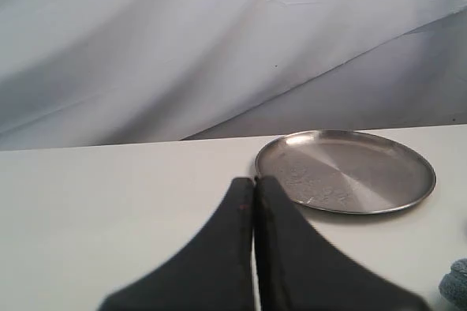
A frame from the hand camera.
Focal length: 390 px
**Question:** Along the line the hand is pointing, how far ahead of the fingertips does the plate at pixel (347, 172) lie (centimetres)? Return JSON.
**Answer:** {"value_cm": 29.2}

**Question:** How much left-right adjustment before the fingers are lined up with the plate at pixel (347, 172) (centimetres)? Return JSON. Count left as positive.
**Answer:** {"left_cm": -10.8}

